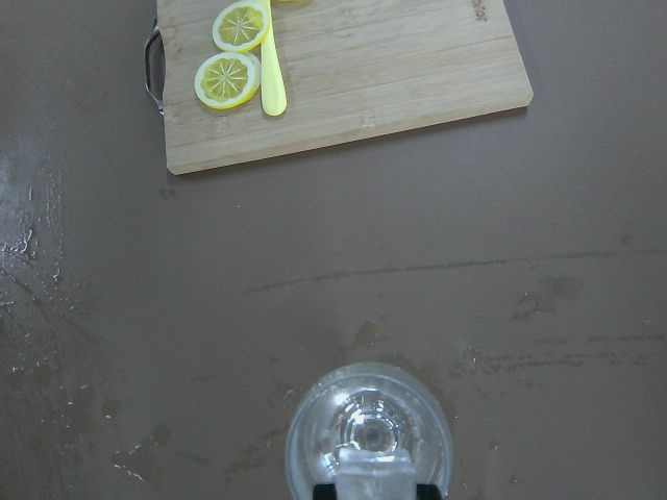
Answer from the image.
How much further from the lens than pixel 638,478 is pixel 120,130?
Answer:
roughly 13.0cm
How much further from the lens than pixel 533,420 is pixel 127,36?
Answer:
roughly 14.4cm
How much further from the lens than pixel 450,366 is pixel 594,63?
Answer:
roughly 5.9cm
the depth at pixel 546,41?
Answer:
roughly 44.5cm
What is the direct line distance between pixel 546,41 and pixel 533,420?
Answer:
roughly 33.5cm
